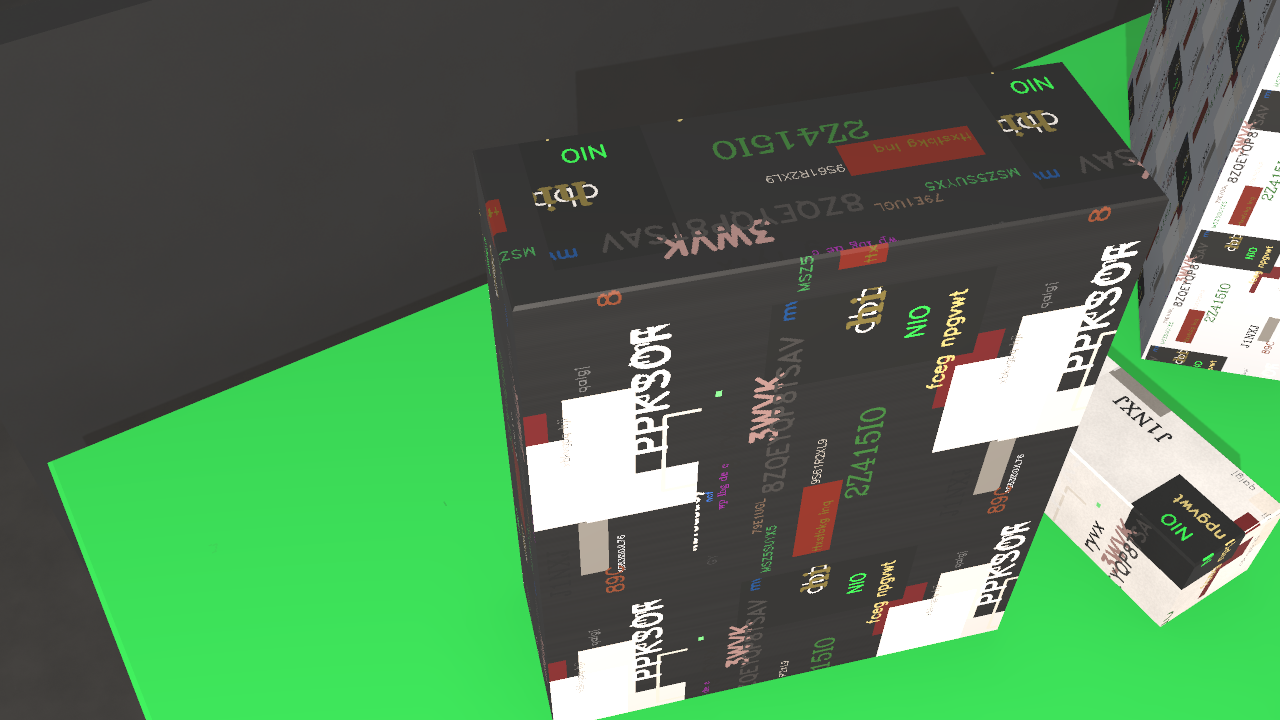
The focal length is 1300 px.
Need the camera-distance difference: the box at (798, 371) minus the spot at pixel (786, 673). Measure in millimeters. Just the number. -121
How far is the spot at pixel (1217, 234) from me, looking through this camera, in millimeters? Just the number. 499
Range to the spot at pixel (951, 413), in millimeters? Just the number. 360
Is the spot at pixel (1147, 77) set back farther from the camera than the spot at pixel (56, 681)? no
